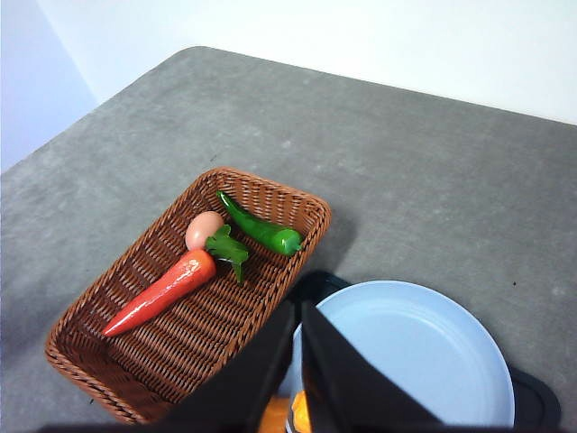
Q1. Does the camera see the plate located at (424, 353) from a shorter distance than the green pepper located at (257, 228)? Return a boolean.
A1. True

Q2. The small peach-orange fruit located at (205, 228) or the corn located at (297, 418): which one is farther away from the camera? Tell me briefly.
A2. The small peach-orange fruit.

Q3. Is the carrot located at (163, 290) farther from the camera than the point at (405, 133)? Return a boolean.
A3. False

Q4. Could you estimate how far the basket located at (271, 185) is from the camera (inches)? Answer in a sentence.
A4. The depth is 20 inches.

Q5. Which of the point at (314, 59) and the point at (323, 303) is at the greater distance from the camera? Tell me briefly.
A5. Probably the point at (314, 59).

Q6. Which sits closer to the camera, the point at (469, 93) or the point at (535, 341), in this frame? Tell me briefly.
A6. Closer: the point at (535, 341)

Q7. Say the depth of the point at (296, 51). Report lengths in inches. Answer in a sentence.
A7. The camera is 31 inches from the point at (296, 51).

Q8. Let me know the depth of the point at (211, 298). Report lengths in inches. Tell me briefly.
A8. Around 19 inches.

